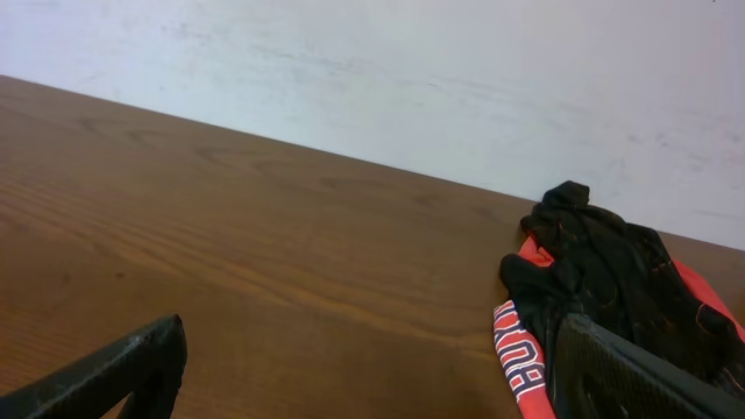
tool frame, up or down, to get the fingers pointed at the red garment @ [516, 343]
Down.

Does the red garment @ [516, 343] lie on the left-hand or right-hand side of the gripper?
Right.

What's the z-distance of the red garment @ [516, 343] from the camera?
12.6 in.

